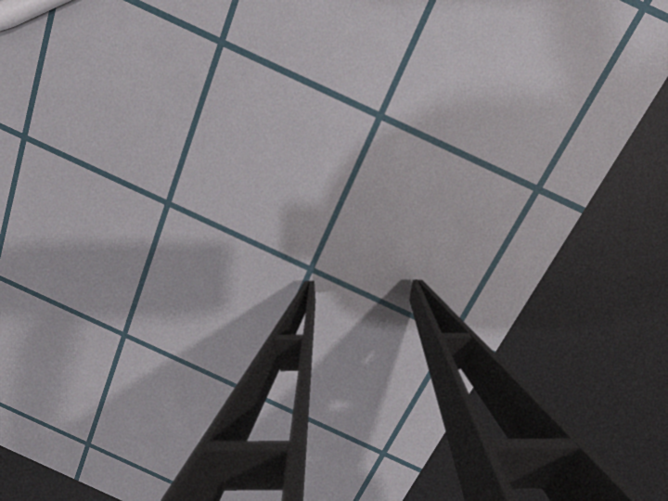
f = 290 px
How far is the spot at x=449, y=43 from me, looking through this camera?
=> Estimated at 9.3 cm.
How far is the spot at x=552, y=328 from me, looking through this camera?
=> Estimated at 10.9 cm.
How far is the spot at x=389, y=221 from me, looking through this camera?
=> Estimated at 10.5 cm.
How far is the spot at x=214, y=264 from me, looking through this camera?
=> Estimated at 11.2 cm.
How far is the spot at x=112, y=249 from me, looking through this camera?
=> Estimated at 11.4 cm.
